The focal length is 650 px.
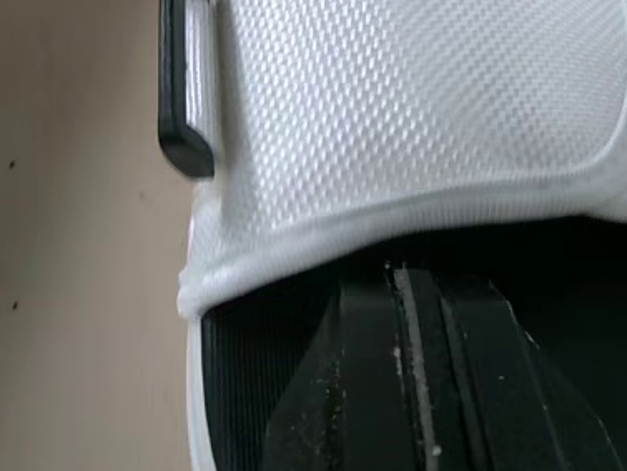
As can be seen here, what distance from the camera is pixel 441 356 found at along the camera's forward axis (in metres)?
0.067

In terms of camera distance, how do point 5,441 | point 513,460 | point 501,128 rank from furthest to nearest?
point 5,441 > point 501,128 > point 513,460

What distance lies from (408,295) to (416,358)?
0.44 inches

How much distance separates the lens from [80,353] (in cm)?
11.0

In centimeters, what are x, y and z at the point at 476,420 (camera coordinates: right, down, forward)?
(1.5, 1.7, 6.1)

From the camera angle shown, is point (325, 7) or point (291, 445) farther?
point (325, 7)

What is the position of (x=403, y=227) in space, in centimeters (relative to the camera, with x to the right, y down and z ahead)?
(1.1, -0.1, 8.1)

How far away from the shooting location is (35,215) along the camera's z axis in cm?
12.5

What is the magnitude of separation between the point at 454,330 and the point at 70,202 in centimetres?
8.5

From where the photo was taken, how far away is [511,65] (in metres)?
0.087

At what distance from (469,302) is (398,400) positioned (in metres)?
0.018

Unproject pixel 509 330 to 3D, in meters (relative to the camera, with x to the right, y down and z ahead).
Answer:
(0.022, 0.010, 0.071)

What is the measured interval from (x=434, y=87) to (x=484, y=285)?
0.086 ft

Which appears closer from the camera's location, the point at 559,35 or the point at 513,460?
the point at 513,460

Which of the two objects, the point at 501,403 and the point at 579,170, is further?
the point at 579,170

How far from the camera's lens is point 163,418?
10.5 cm

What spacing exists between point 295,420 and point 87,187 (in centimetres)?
8.0

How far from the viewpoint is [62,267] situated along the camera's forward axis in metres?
0.119

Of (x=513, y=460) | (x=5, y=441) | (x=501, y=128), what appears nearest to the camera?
(x=513, y=460)

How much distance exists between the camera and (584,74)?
8.9 centimetres

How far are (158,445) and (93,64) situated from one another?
88 millimetres

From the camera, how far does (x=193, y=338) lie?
0.097 meters

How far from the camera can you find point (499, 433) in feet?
0.195
